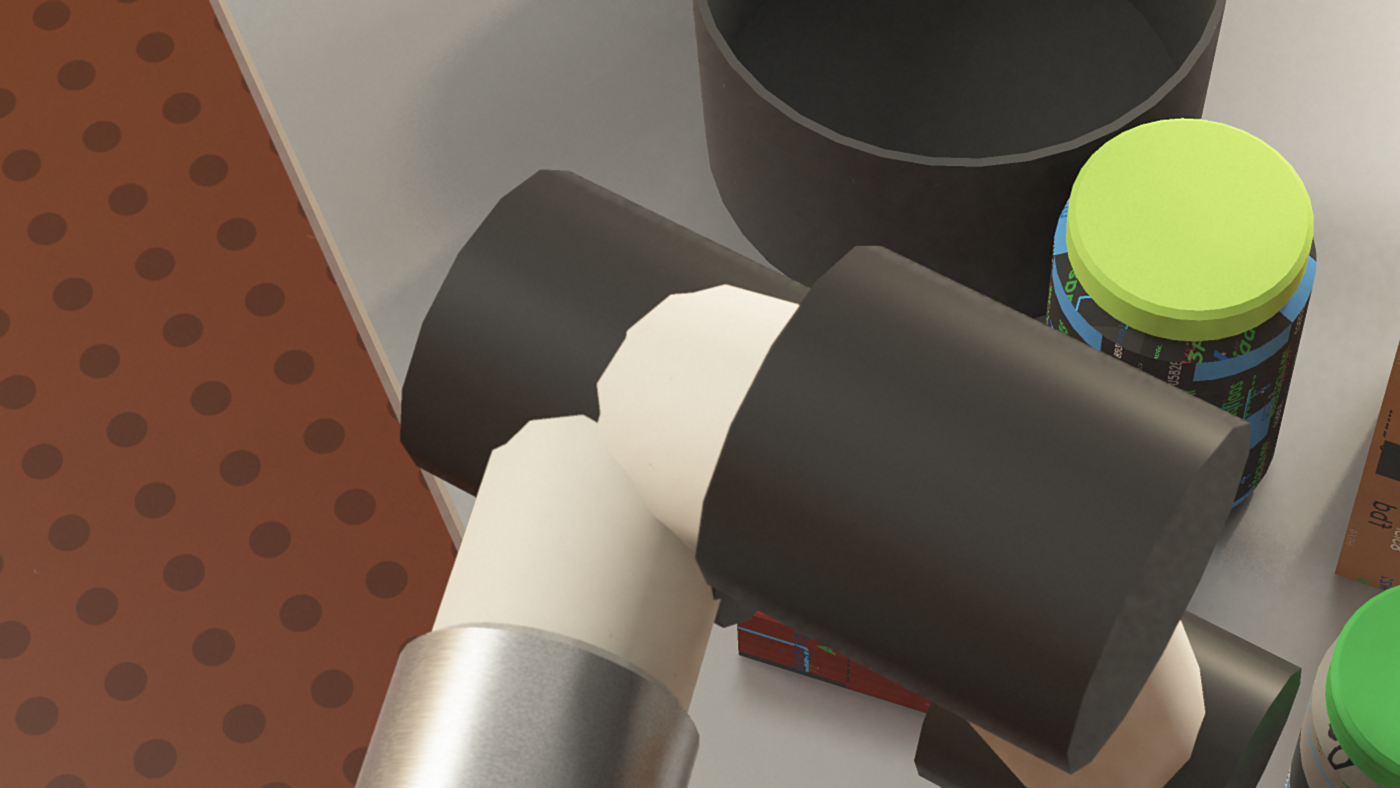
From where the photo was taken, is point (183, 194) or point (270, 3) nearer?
point (270, 3)

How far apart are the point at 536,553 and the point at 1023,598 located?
0.12 metres

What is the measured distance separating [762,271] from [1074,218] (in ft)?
0.93

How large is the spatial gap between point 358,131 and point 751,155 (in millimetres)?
154

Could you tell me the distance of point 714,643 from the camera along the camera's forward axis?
1015mm

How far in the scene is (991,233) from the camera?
102.2 centimetres

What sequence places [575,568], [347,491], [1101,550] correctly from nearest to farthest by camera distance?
[1101,550], [575,568], [347,491]

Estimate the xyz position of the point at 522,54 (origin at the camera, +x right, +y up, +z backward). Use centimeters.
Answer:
(-6.1, 11.7, -113.5)

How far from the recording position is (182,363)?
2035 mm

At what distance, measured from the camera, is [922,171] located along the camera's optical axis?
0.99 metres

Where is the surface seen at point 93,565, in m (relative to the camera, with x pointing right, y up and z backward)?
(-0.361, -0.102, -1.963)

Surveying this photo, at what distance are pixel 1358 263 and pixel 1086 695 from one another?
54.4 cm

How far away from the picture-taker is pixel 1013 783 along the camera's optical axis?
83.8cm

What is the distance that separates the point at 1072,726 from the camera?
0.57 m

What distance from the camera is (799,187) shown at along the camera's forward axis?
3.379 feet

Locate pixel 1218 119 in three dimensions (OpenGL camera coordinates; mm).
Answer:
(175, 92, -1112)

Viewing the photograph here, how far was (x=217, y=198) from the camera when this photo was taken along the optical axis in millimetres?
2099

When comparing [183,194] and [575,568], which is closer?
[575,568]

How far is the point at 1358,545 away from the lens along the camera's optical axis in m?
1.00

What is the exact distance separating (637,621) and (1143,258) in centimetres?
33.9

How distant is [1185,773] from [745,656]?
0.723ft

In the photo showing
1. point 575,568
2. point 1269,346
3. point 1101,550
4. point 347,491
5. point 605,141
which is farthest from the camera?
point 347,491

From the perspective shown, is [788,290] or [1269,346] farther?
[1269,346]
